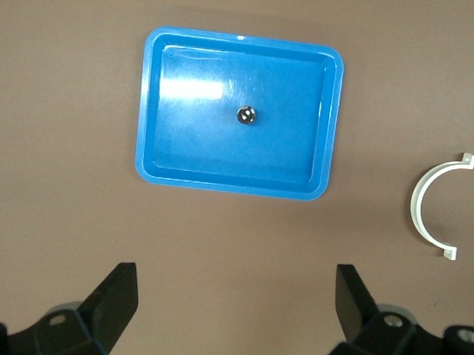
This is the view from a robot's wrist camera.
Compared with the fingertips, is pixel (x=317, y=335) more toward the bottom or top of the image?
Bottom
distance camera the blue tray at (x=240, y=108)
0.554 m
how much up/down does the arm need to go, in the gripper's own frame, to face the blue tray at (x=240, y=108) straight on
Up: 0.104 m
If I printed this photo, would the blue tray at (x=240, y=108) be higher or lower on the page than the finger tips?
Higher
